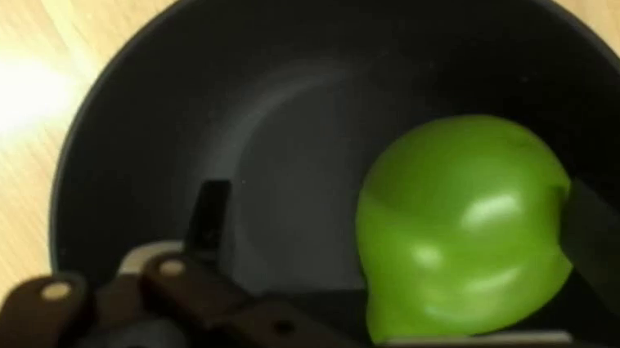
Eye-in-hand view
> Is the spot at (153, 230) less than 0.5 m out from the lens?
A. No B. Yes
B. Yes
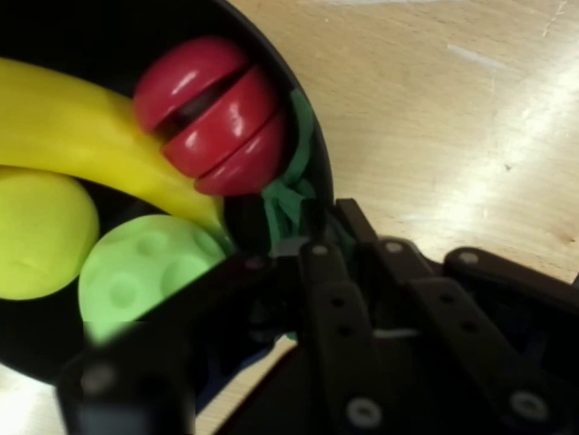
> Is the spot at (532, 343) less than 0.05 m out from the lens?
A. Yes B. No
B. No
